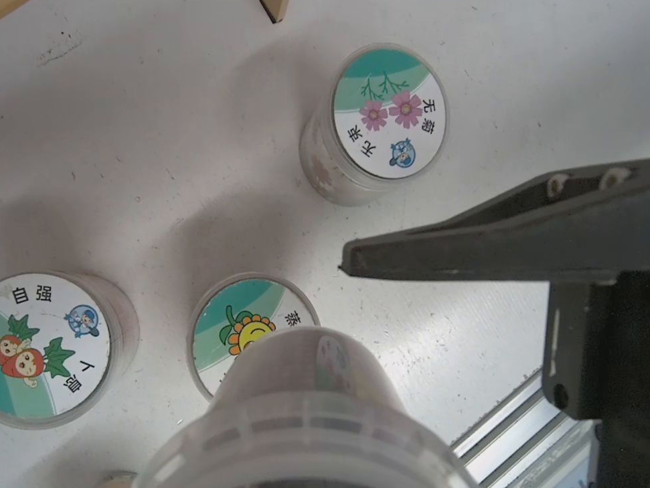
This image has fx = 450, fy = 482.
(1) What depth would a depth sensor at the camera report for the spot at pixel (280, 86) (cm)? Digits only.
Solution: 36.4
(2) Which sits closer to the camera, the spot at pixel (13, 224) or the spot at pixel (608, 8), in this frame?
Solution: spot at pixel (13, 224)
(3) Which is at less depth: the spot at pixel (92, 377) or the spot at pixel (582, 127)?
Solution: spot at pixel (92, 377)
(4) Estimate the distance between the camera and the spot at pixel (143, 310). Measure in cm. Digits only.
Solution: 32.4
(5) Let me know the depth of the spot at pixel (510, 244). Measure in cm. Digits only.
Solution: 10.1
